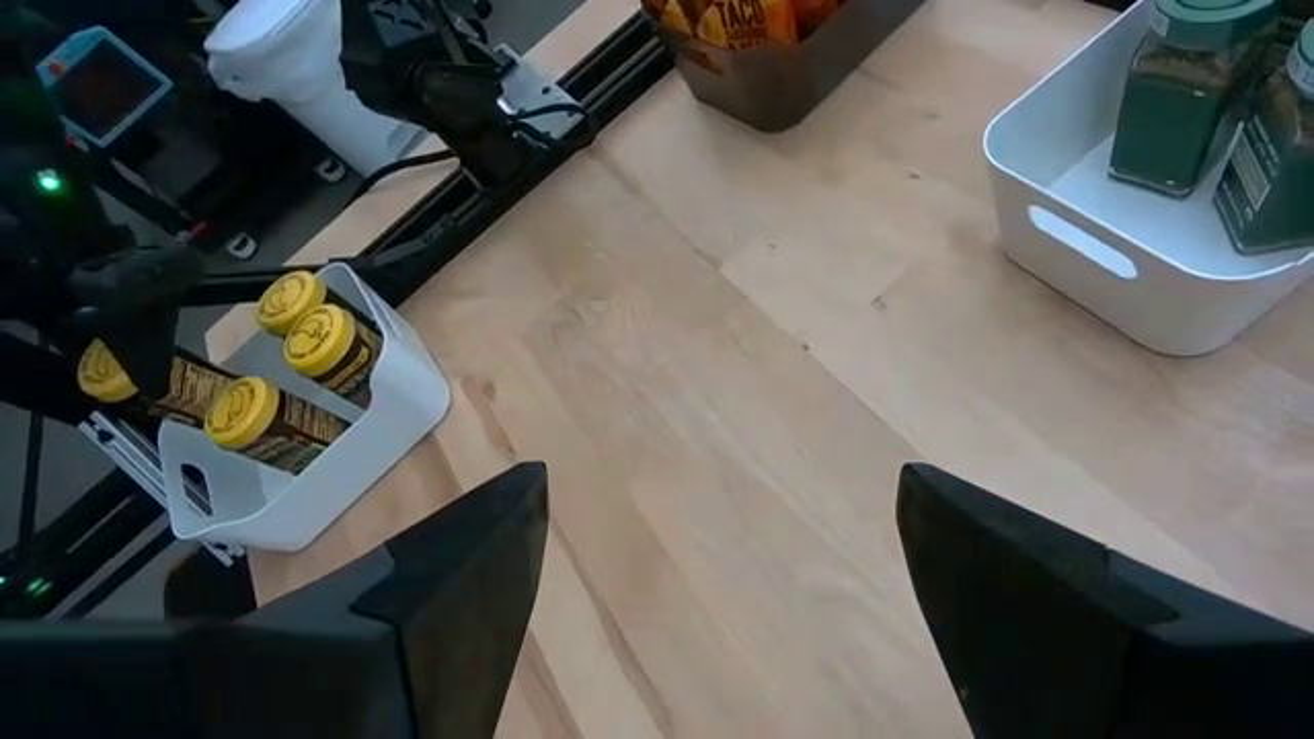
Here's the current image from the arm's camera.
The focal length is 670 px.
Q1. Please state where the yellow-lidded spice jar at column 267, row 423 is relative to the camera as three numbers (x, y, z) in millimetres, using axes x right, y up, z backward.
A1. (-250, -33, -424)

Q2. How is the lid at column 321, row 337 positioned relative to the camera? Give its x, y, z in millimetres, where the axes are x right, y up, z backward.
A2. (-221, 23, -435)

